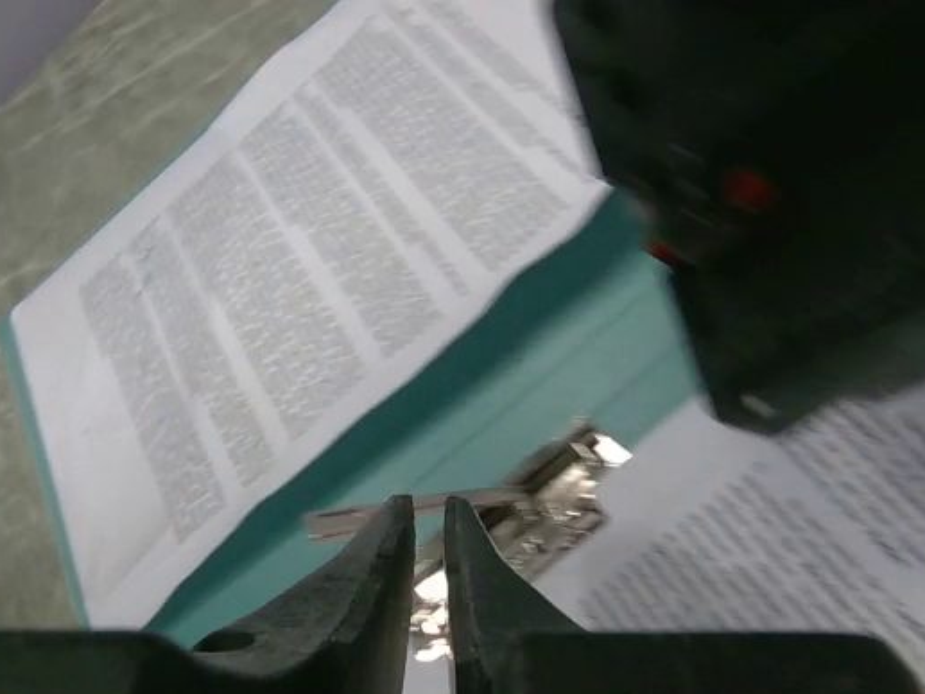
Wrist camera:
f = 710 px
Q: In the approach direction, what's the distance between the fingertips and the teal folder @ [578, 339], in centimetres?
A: 8.7 cm
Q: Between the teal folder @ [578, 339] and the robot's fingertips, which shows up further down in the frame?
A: the robot's fingertips
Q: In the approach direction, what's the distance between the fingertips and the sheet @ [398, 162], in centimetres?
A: 18.4 cm
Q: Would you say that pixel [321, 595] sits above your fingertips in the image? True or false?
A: false
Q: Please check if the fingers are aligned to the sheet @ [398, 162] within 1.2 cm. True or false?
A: false
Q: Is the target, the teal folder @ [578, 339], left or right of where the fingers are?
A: right
